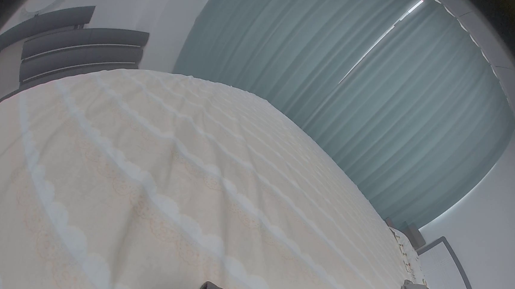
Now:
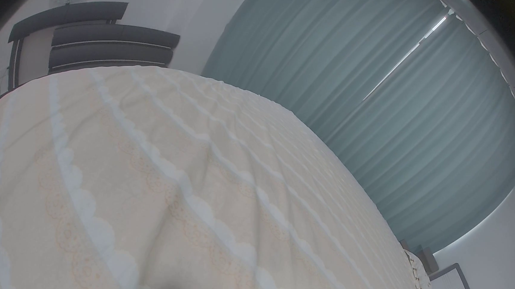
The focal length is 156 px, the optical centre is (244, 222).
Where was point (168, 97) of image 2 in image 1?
[134, 99]
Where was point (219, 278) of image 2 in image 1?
[187, 270]
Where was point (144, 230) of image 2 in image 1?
[113, 232]
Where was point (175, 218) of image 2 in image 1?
[141, 217]
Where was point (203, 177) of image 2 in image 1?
[167, 175]
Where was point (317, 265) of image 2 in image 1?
[292, 249]
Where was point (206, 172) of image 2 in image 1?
[170, 170]
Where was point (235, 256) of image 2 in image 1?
[202, 247]
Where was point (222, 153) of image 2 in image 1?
[188, 149]
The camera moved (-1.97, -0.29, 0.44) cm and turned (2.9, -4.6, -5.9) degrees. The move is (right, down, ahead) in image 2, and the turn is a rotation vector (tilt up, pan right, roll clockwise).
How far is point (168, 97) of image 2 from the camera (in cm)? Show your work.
Match in image 1: (134, 99)
Lens distortion: too large to triangulate
Depth by eye ≈ 19.7 cm
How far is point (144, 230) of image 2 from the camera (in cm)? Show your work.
Match in image 1: (113, 232)
Lens distortion: too large to triangulate
Depth by eye ≈ 9.4 cm
